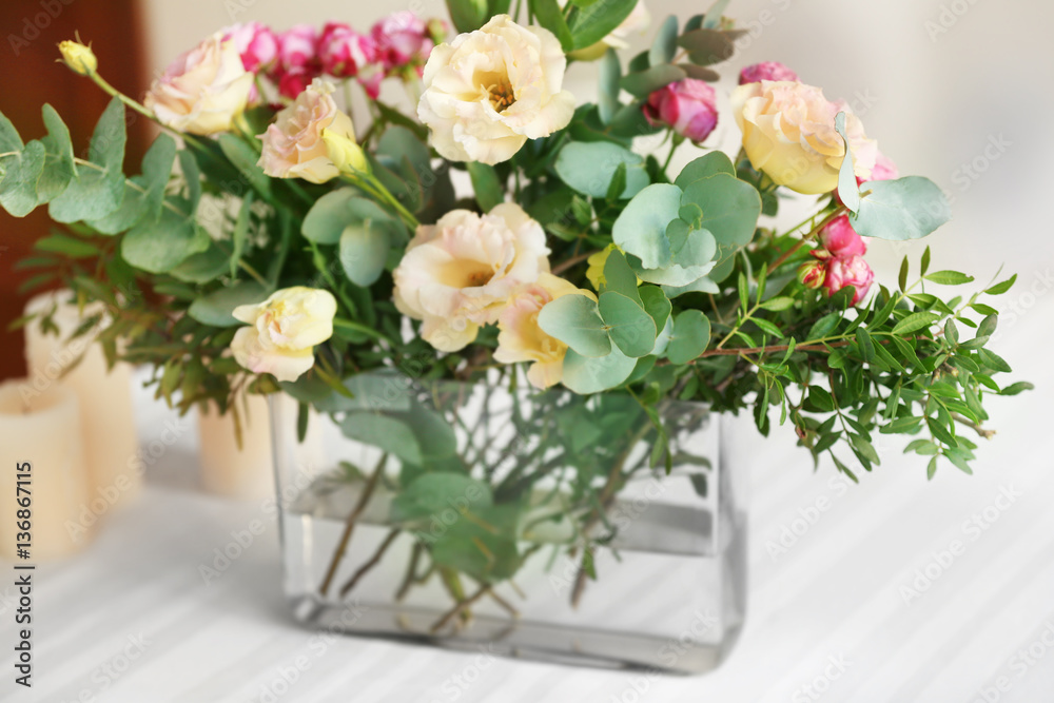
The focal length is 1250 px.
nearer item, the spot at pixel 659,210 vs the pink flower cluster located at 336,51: The spot at pixel 659,210.
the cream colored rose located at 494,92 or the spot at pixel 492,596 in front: The cream colored rose located at 494,92.
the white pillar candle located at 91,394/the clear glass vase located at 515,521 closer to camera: The clear glass vase.
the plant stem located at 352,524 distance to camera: 60 cm.
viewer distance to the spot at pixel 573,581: 58 cm.
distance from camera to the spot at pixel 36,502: 65 cm.
